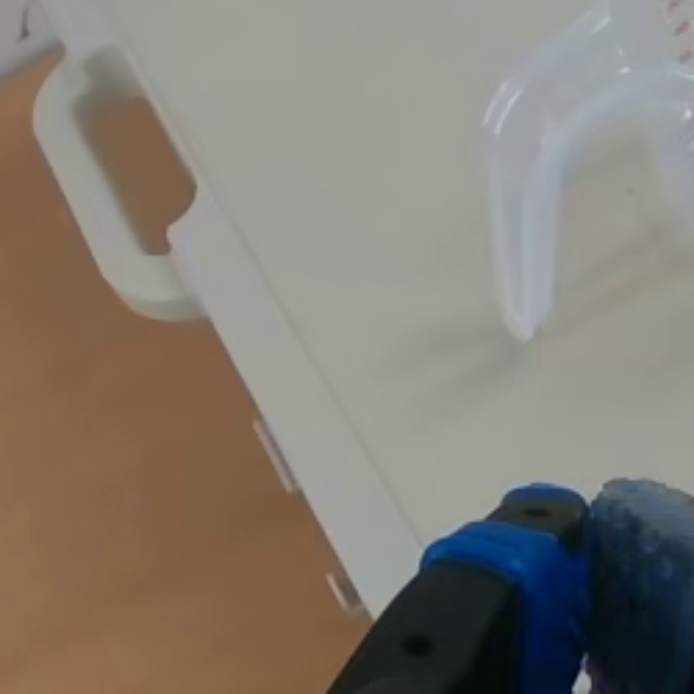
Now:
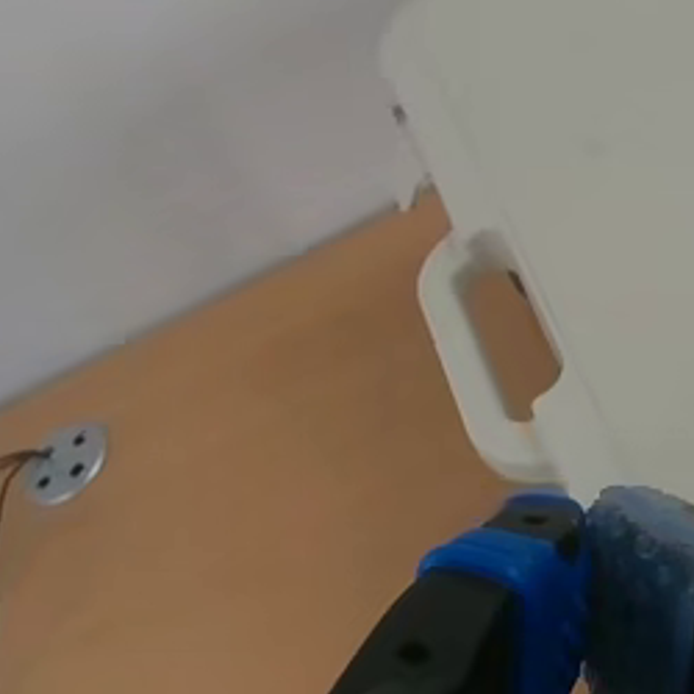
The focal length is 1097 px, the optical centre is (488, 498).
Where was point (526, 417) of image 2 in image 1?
[163, 249]
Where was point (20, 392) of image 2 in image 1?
out of view
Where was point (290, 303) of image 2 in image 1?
out of view
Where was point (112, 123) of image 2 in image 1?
out of view
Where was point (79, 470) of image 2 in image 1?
out of view
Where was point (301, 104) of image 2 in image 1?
out of view
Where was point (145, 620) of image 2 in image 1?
out of view
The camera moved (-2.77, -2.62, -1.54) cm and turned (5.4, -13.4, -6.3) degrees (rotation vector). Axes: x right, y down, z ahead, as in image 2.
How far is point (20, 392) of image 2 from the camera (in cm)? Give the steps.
Match in image 1: out of view, so can't triangulate
Estimated depth ≈ 89.2 cm
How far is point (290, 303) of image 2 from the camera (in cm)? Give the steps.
Match in image 1: out of view, so can't triangulate
Estimated depth ≈ 83.4 cm
